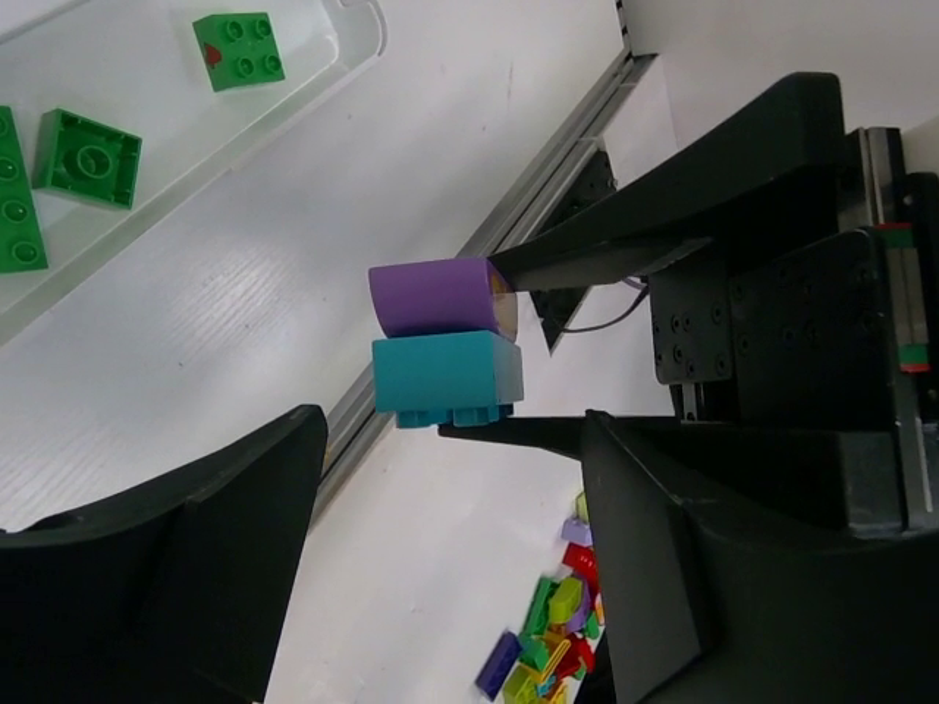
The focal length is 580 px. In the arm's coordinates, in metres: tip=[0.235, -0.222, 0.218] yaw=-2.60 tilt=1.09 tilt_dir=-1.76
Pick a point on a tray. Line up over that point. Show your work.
Tray: pixel (119, 62)
Going straight down, the gripper lands at: (446, 421)
Offset right in the picture ≈ 0.006 m, ignoring height (the point only appears left of the landing spot because of the viewpoint)
Offset up in the picture ≈ 0.130 m
Picture right, in the arm's axes = (cos(yaw), sin(yaw)) = (cos(-2.60), sin(-2.60)) = (-0.857, -0.516)
Picture up, in the arm's axes = (-sin(yaw), cos(yaw)) = (0.516, -0.857)
Move = offset right · picture right + offset up · picture up = 0.006 · (-0.857, -0.516) + 0.130 · (0.516, -0.857) = (0.062, -0.115) m
New position = tip + move = (0.235, -0.222) + (0.062, -0.115) = (0.297, -0.337) m
Length of the move = √(0.062² + (-0.115)²) = 0.131 m
Already lined up (within 0.02 m)? 0.131 ≥ 0.02, so no
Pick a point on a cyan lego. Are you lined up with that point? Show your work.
Cyan lego: pixel (458, 377)
Going straight down, the gripper lands at: (446, 421)
Offset right in the picture ≈ 0.001 m
Offset up in the picture ≈ 0.012 m
Picture right, in the arm's axes = (cos(yaw), sin(yaw)) = (cos(-2.60), sin(-2.60)) = (-0.857, -0.516)
Picture up, in the arm's axes = (-sin(yaw), cos(yaw)) = (0.516, -0.857)
Move = offset right · picture right + offset up · picture up = 0.001 · (-0.857, -0.516) + 0.012 · (0.516, -0.857) = (0.005, -0.011) m
New position = tip + move = (0.235, -0.222) + (0.005, -0.011) = (0.240, -0.233) m
Length of the move = √(0.005² + (-0.011)²) = 0.012 m
Lined up (within 0.02 m)? 0.012 < 0.02, so yes
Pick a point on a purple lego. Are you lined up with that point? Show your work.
Purple lego: pixel (437, 297)
Going straight down, the gripper lands at: (446, 421)
Offset right in the picture ≈ 0.004 m
Offset up in the picture ≈ 0.032 m
Picture right, in the arm's axes = (cos(yaw), sin(yaw)) = (cos(-2.60), sin(-2.60)) = (-0.857, -0.516)
Picture up, in the arm's axes = (-sin(yaw), cos(yaw)) = (0.516, -0.857)
Move = offset right · picture right + offset up · picture up = 0.004 · (-0.857, -0.516) + 0.032 · (0.516, -0.857) = (0.013, -0.029) m
New position = tip + move = (0.235, -0.222) + (0.013, -0.029) = (0.248, -0.251) m
Length of the move = √(0.013² + (-0.029)²) = 0.032 m
Lined up (within 0.02 m)? 0.032 ≥ 0.02, so no
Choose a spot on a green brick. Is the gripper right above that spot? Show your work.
Green brick: pixel (236, 43)
Going straight down, the gripper lands at: (446, 421)
Offset right in the picture ≈ 0.053 m, ignoring height (the point only appears left of the landing spot because of the viewpoint)
Offset up in the picture ≈ 0.146 m
Picture right, in the arm's axes = (cos(yaw), sin(yaw)) = (cos(-2.60), sin(-2.60)) = (-0.857, -0.516)
Picture up, in the arm's axes = (-sin(yaw), cos(yaw)) = (0.516, -0.857)
Move = offset right · picture right + offset up · picture up = 0.053 · (-0.857, -0.516) + 0.146 · (0.516, -0.857) = (0.030, -0.152) m
New position = tip + move = (0.235, -0.222) + (0.030, -0.152) = (0.265, -0.374) m
Length of the move = √(0.030² + (-0.152)²) = 0.155 m
Lined up (within 0.02 m)? 0.155 ≥ 0.02, so no
